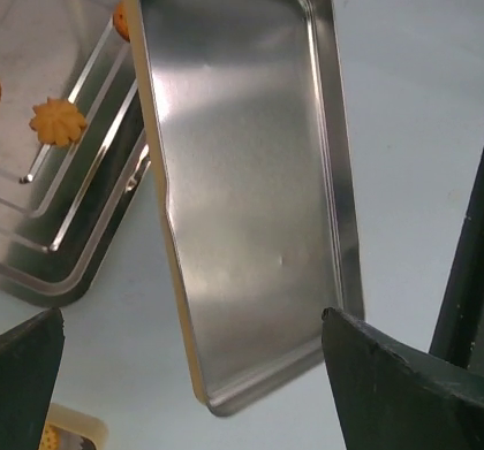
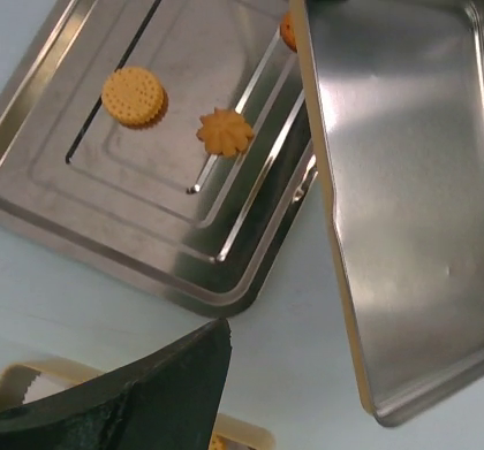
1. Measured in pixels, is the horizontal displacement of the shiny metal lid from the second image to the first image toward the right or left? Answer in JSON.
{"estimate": "left"}
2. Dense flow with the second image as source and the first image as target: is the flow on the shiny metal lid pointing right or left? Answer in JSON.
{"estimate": "left"}
